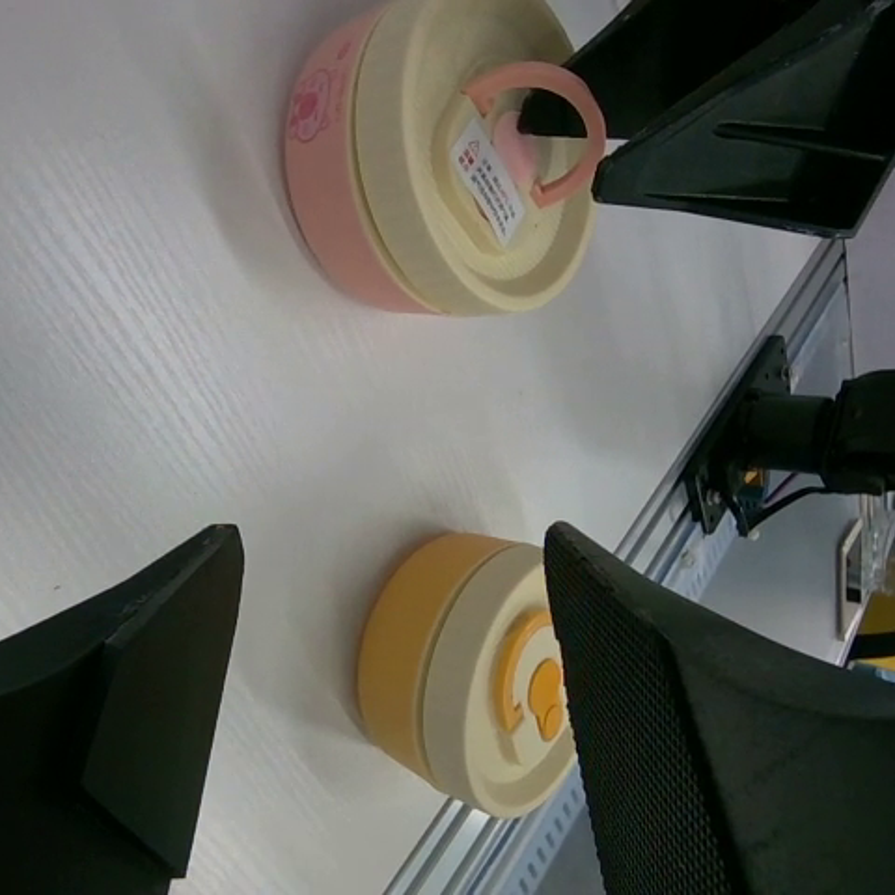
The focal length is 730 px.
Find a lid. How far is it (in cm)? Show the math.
Location: (495, 707)
Edge pixels: (474, 574), (510, 816)
Apparent span = √((510 − 474)² + (816 − 574)²) = 245 px
True span ≈ 10.5 cm
Depth = focal length × true span / apparent span = 730 × 10.5 / 245 = 31.3 cm
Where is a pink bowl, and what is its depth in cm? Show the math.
Location: (332, 219)
Edge pixels: (325, 39), (371, 304)
Apparent span = √((371 − 325)² + (304 − 39)²) = 269 px
True span ≈ 9.5 cm
Depth = focal length × true span / apparent span = 730 × 9.5 / 269 = 25.8 cm
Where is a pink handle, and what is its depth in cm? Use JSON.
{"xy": [519, 75], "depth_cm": 24.1}
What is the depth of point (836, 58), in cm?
19.6
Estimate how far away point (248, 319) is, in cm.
26.5
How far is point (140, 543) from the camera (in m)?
0.25
